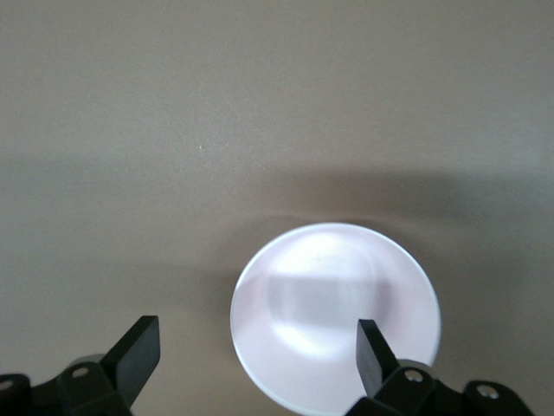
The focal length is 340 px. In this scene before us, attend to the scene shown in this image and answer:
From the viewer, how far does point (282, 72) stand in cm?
21.8

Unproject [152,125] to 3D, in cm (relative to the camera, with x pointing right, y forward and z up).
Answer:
(-8.7, 22.9, 5.9)

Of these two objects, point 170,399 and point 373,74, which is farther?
point 170,399

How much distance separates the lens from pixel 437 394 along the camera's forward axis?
99 mm

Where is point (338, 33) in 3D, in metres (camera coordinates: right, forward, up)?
(0.037, 0.212, 0.113)

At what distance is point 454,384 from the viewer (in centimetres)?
23.2

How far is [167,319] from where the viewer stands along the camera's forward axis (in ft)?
0.802

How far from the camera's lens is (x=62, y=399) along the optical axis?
9.3 cm

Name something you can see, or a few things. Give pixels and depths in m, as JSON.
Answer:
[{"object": "pink bowl", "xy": [336, 316], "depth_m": 0.229}]

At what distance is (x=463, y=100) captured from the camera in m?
0.210

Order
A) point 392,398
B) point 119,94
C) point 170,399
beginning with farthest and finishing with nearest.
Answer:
point 170,399
point 119,94
point 392,398

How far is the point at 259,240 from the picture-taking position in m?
0.233

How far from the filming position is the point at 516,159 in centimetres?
21.1

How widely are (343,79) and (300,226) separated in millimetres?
100

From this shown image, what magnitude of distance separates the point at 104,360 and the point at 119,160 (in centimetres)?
15.6

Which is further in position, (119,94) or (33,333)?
(33,333)

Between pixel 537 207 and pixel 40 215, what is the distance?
1.125ft

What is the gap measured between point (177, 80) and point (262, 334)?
0.178 meters
